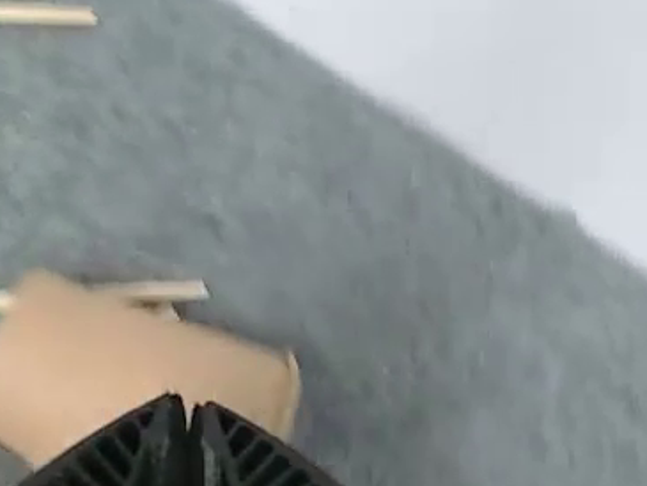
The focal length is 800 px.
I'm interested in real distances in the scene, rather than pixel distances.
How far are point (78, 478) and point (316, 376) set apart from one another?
218 millimetres

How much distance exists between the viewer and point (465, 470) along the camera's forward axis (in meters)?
0.337

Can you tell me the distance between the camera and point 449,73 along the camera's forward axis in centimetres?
35.1

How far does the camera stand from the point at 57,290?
0.796 ft

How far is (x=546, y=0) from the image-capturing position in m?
0.308

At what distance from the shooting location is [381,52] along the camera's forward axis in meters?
0.351

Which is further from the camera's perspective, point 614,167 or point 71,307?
point 614,167

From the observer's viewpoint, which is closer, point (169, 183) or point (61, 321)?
point (61, 321)

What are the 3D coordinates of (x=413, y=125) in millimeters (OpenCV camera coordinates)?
(42, -55, 384)

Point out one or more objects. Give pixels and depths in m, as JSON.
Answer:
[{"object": "white wall", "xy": [516, 29], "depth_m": 0.322}]

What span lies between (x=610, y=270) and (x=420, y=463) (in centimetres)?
15.5

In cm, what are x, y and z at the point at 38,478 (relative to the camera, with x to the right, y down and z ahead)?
(-3.8, 3.2, 10.3)

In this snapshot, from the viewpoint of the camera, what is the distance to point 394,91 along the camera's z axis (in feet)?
1.212

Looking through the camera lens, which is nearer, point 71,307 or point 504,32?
point 71,307

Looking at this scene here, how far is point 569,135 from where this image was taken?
362mm

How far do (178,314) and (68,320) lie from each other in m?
0.071

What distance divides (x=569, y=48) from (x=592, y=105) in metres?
0.032

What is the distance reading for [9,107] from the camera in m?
0.296
